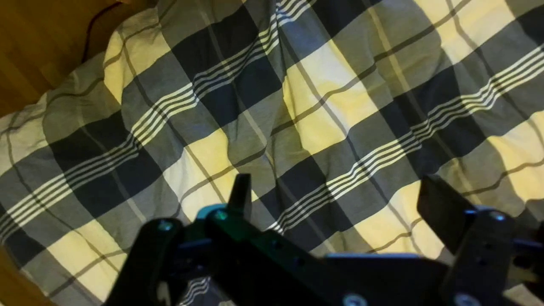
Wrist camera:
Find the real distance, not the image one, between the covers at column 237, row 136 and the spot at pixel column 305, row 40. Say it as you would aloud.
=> Nineteen centimetres.
